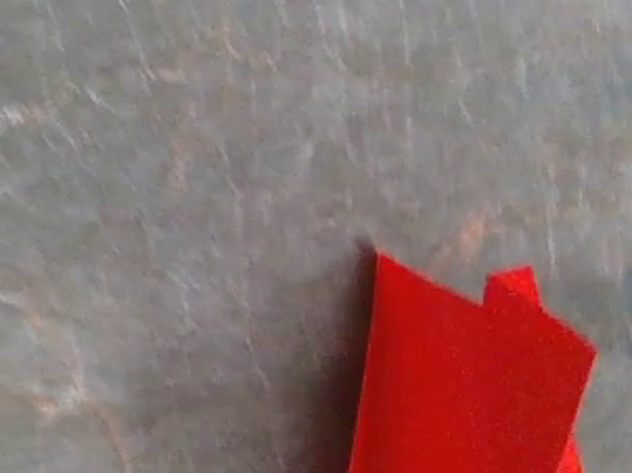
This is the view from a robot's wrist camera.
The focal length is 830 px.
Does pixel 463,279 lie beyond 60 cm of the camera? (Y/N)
N
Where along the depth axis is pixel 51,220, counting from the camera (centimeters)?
Around 15.1 cm
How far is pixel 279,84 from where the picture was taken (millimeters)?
Around 207 mm
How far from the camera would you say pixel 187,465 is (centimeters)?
Around 17.0 cm
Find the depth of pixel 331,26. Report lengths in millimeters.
Around 227 mm
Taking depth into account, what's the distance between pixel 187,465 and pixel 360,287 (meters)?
Around 0.075 m
